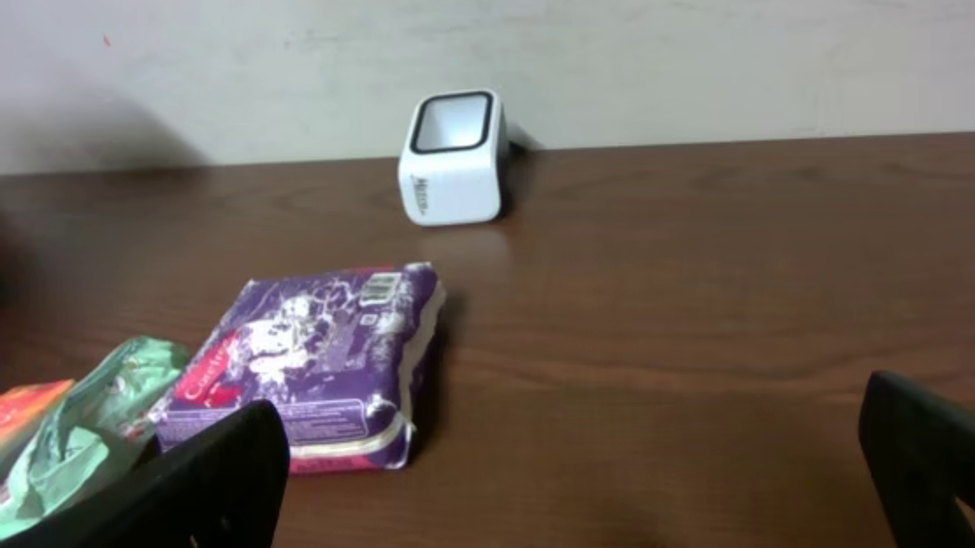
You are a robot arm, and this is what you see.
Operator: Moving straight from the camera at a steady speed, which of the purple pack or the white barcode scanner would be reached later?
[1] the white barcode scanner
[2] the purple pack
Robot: 1
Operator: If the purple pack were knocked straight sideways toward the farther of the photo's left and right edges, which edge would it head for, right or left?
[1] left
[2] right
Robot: 2
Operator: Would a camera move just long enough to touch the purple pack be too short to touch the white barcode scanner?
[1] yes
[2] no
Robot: 1
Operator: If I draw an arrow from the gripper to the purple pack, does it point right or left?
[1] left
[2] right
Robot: 1
